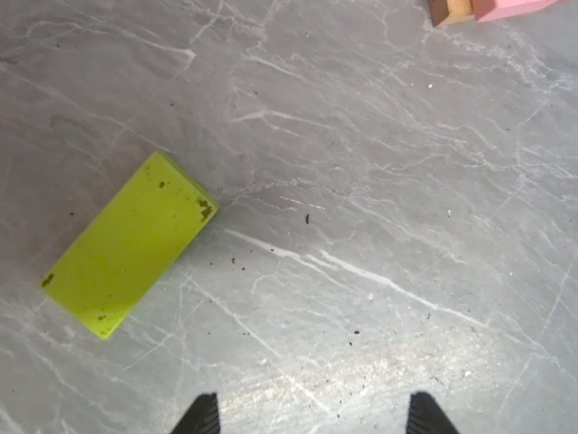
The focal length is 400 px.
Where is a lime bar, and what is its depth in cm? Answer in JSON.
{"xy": [161, 208], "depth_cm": 14.3}
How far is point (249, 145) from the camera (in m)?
0.161
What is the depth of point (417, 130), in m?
0.171
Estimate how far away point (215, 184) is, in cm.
16.0
